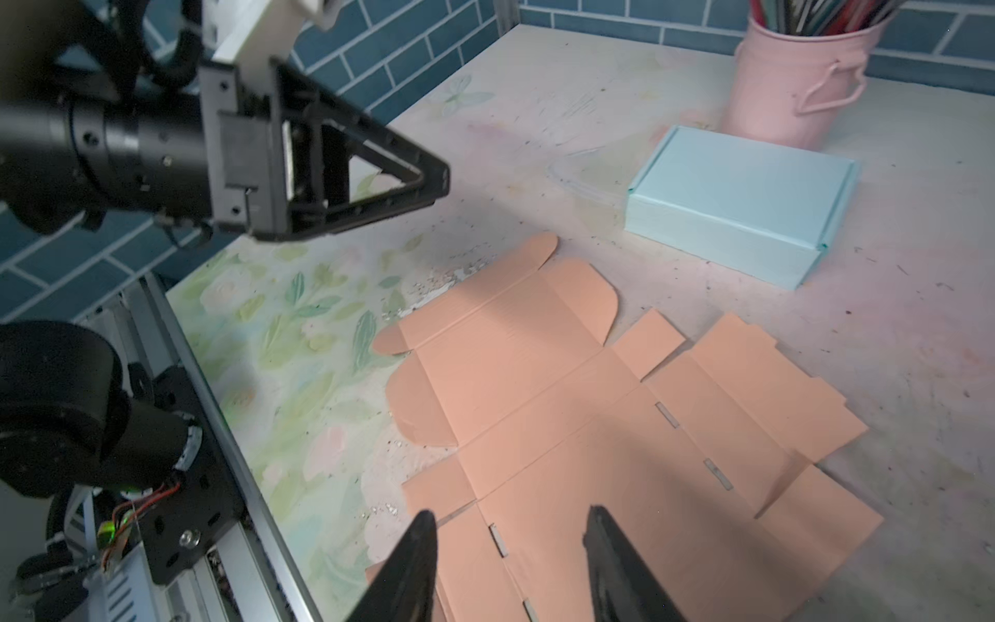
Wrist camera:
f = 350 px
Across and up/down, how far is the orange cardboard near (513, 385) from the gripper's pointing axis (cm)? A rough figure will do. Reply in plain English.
To center the orange cardboard near (513, 385) on the tool axis, the gripper moves 1cm right and 9cm down.

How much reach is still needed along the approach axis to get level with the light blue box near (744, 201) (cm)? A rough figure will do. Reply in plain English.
Along where the gripper points, the separation between its tips and the light blue box near (744, 201) is 24cm.

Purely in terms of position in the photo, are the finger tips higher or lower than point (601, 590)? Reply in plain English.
The finger tips are higher in the photo.

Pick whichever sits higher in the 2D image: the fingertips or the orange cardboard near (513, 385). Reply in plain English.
In the 2D image, the orange cardboard near (513, 385) appears higher than the fingertips.

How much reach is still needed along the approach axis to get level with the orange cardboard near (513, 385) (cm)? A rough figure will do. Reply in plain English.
Along where the gripper points, the separation between its tips and the orange cardboard near (513, 385) is 18cm.

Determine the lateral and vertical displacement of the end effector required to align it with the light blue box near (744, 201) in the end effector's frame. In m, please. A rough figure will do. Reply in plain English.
The in-plane displacement from the gripper axis to the light blue box near (744, 201) amounts to 0.20m right and 0.04m up.

